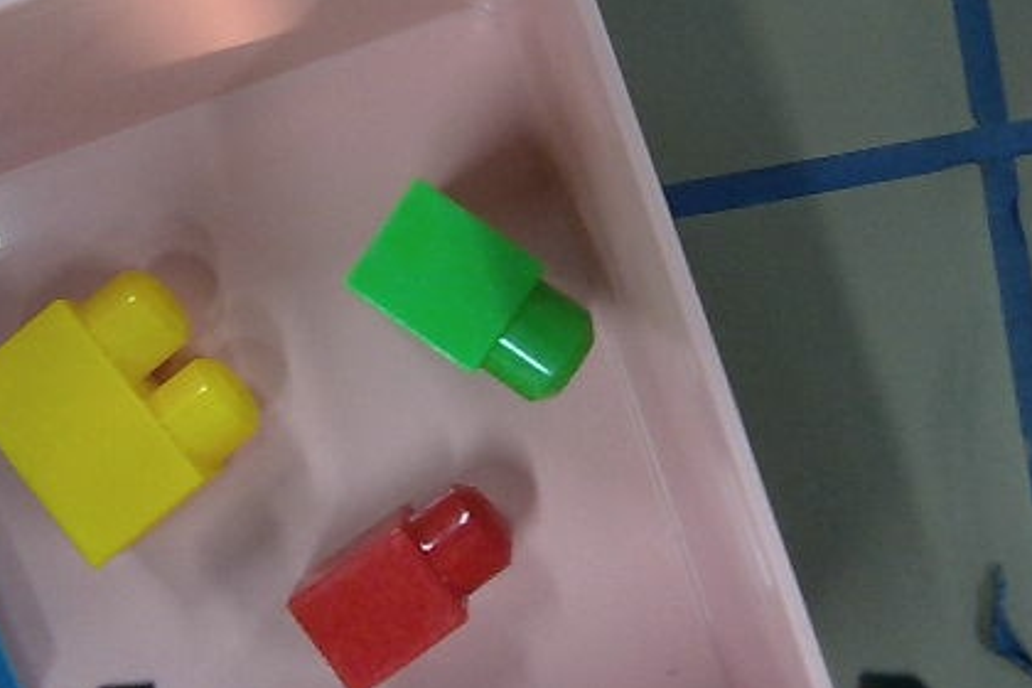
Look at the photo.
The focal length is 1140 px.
Operator: If the gripper were directly over the yellow block located at (111, 448) but should be over the red block located at (387, 598), which way should it shift to correct the error, right or left?
Robot: right
Operator: If the red block located at (387, 598) were nudged slightly to the right from the camera's view, would the red block located at (387, 598) and the yellow block located at (111, 448) end up closer together or further apart?
Robot: further apart
